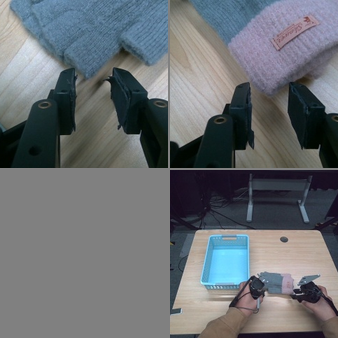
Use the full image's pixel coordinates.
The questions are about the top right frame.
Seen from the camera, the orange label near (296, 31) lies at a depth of 10.1 centimeters.
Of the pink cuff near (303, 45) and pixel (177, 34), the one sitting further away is pixel (177, 34).
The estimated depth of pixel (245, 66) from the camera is 11.2 centimeters.
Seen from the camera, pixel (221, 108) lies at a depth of 12.4 centimeters.
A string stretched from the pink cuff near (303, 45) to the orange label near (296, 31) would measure 1.1 centimeters.
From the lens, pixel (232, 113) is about 7.1 centimeters away.
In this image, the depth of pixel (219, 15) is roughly 13.0 centimeters.
